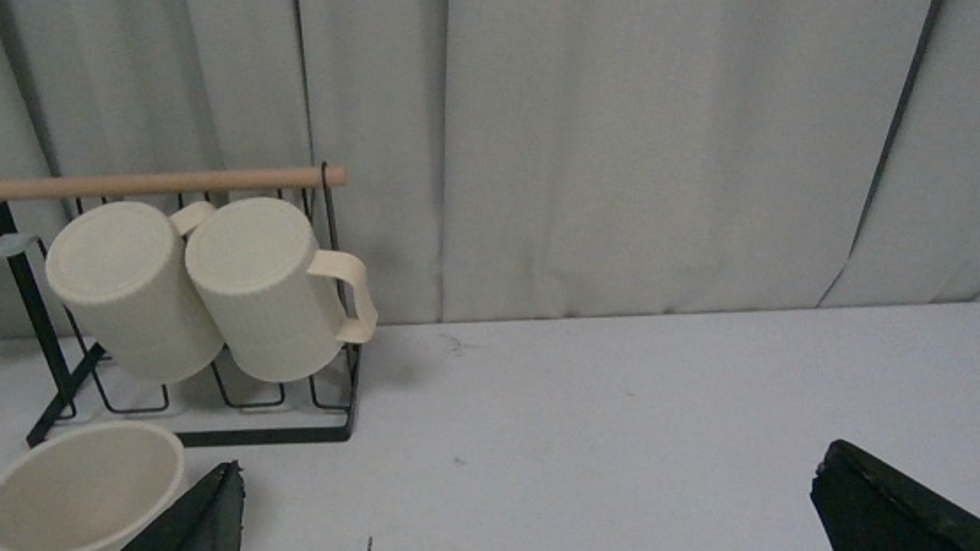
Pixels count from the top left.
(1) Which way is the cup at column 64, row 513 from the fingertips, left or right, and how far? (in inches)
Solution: 8.4 inches to the left
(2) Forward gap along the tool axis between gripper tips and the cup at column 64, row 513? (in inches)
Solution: approximately 7.7 inches
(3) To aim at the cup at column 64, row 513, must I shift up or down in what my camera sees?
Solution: down
